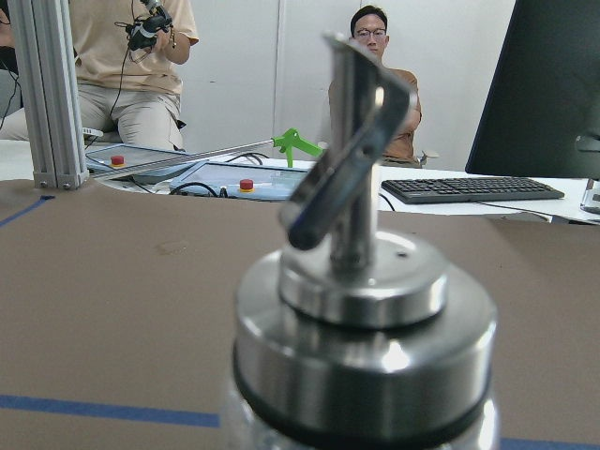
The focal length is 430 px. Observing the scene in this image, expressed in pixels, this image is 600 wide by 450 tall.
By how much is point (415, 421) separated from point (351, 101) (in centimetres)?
8.7

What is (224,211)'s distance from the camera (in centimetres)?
58.8

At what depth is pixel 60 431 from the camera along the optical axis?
246 millimetres

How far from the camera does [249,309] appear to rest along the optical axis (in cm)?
11.5

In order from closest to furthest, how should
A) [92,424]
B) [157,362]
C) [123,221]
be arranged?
[92,424]
[157,362]
[123,221]

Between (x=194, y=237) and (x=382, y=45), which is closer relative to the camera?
(x=194, y=237)

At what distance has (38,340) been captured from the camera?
1.042 feet

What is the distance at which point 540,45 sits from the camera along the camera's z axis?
0.638 metres

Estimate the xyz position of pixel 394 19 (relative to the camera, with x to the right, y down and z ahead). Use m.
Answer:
(0.485, -1.065, 2.257)

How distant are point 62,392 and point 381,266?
0.820 feet

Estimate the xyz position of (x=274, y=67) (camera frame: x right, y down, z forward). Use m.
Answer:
(-0.146, -0.842, 2.346)

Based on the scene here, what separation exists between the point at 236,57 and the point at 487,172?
1.918 metres

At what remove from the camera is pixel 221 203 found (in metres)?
0.616

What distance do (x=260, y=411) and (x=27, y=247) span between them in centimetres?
44.5

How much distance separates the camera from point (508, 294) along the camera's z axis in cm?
42.4

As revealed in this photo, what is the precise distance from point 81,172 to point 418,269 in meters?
0.605

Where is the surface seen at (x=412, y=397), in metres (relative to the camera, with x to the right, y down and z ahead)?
(0.026, 0.041, 0.101)

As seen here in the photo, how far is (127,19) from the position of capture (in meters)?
1.536

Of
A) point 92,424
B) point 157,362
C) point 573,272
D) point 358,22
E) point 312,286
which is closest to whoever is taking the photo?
point 312,286

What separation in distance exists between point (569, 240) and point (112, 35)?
5.193 ft

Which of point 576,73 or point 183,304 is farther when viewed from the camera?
point 576,73

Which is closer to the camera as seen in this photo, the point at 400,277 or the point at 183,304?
the point at 400,277

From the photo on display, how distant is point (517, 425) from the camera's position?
0.272 m
